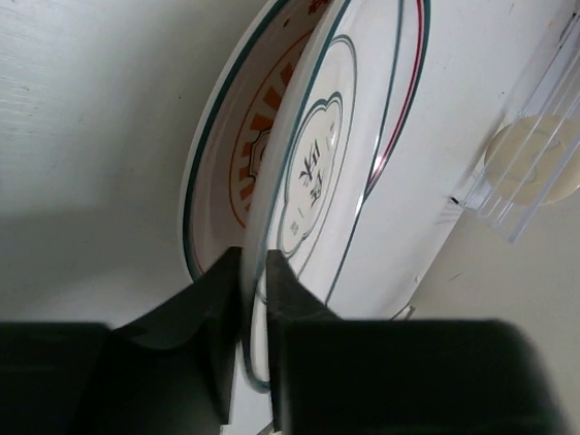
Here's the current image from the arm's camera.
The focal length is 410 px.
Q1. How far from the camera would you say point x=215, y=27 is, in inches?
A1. Roughly 5.0 in from the viewpoint.

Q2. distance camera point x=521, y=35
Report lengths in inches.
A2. Maybe 19.4 in.

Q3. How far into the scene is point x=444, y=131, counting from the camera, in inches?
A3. It's about 17.1 in away.

